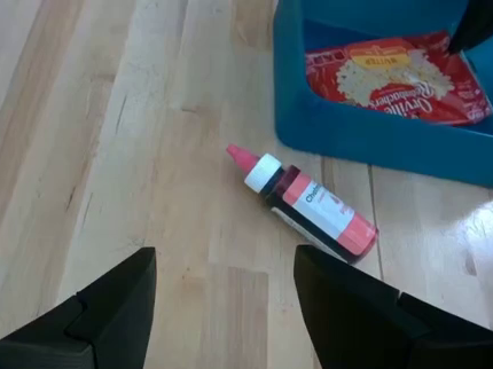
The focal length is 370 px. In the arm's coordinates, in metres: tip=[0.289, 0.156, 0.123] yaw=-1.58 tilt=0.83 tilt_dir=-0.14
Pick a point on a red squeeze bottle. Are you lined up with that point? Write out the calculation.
Red squeeze bottle: at (300, 201)
Where the gripper would land if lowered straight down: (185, 331)
Offset right in the image ~ 0.072 m
Offset up in the image ~ 0.082 m
Image right, in the arm's axes = (cos(yaw), sin(yaw)) = (cos(-1.58), sin(-1.58)) = (-0.009, -1.000)
Image up, in the arm's axes = (-sin(yaw), cos(yaw)) = (1.000, -0.009)
Move = offset right * image right + offset up * image up = 0.072 * (-0.009, -1.000) + 0.082 * (1.000, -0.009) = (0.081, -0.073) m
New position = tip + move = (0.289, 0.156) + (0.081, -0.073) = (0.370, 0.083) m
Distance to move = sqrt(0.081**2 + (-0.073)**2) = 0.109 m
Lined up (within 0.02 m)? 0.109 >= 0.02, so no
